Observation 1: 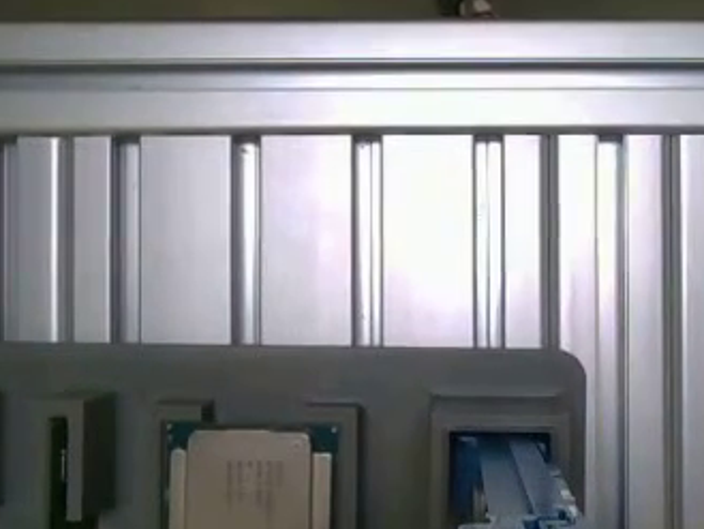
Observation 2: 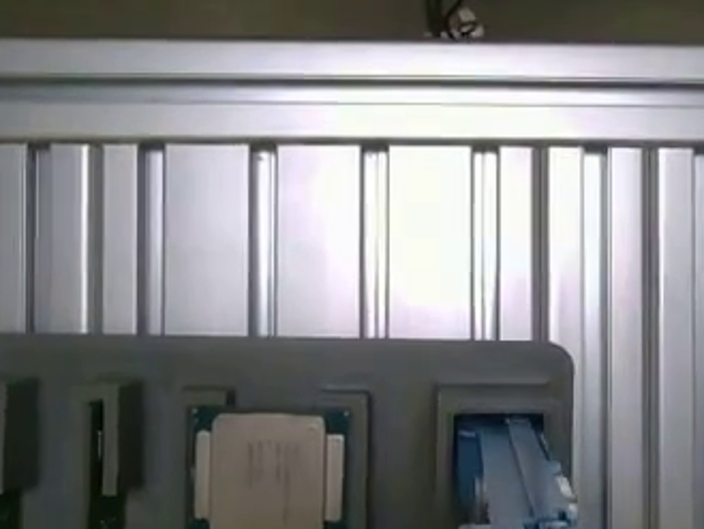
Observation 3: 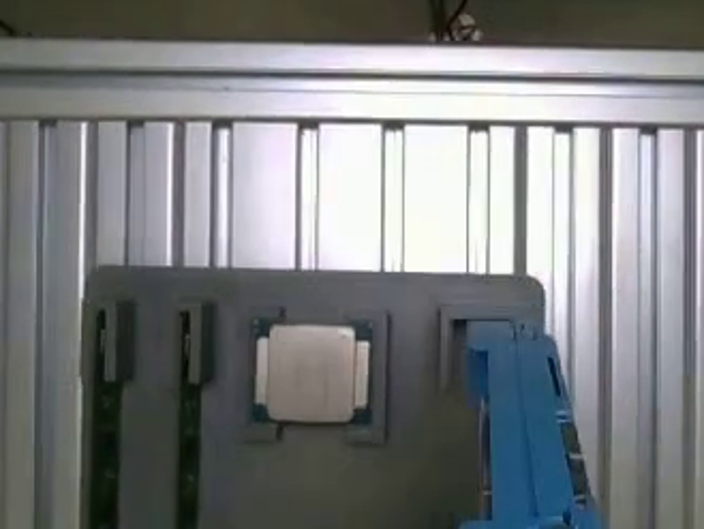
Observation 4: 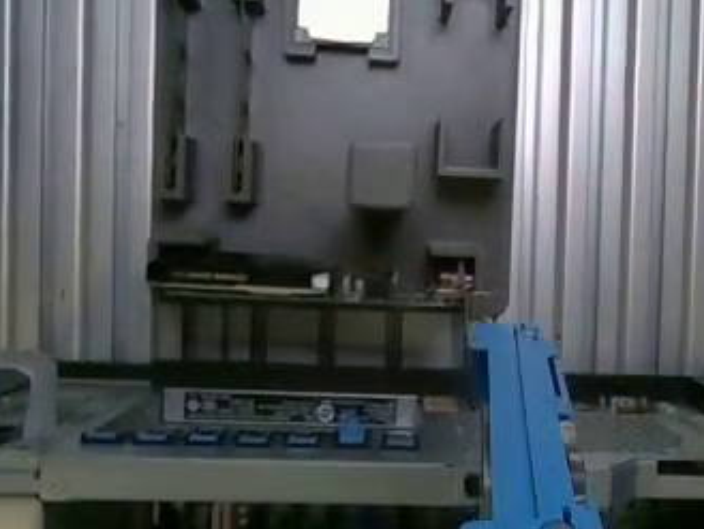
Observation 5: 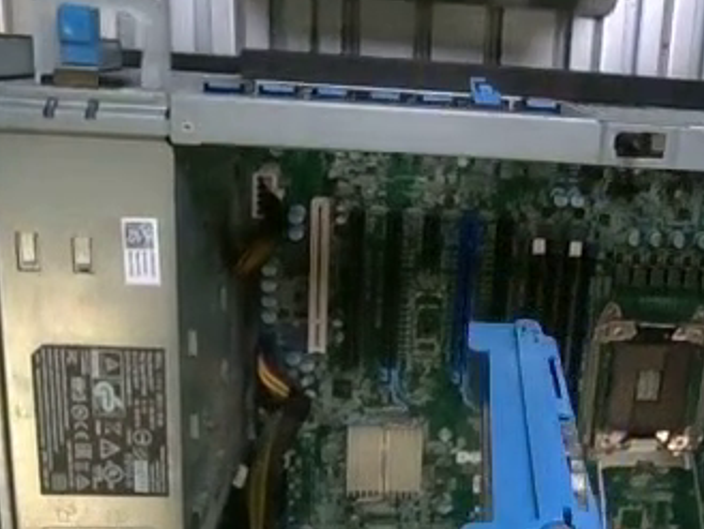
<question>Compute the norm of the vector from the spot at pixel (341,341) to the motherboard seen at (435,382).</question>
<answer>0.062 metres</answer>
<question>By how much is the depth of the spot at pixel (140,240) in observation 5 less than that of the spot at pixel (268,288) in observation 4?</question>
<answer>0.092 metres</answer>
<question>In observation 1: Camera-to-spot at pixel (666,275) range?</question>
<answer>0.263 metres</answer>
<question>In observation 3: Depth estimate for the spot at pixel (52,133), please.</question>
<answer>0.410 metres</answer>
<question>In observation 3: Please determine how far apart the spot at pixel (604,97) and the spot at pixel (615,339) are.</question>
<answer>0.113 metres</answer>
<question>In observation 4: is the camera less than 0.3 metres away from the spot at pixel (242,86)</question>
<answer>Nope</answer>
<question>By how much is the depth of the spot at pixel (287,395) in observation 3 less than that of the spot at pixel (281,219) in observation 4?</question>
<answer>0.121 metres</answer>
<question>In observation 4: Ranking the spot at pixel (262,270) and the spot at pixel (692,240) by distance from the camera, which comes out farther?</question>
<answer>The spot at pixel (692,240)</answer>
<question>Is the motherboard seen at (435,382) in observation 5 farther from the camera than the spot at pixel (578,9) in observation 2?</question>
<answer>Nope</answer>
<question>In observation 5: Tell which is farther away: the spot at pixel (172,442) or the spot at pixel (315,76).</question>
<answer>The spot at pixel (315,76)</answer>
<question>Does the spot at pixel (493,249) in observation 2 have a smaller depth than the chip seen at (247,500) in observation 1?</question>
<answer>Nope</answer>
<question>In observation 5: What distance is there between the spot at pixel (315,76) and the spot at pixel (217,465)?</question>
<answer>0.207 metres</answer>
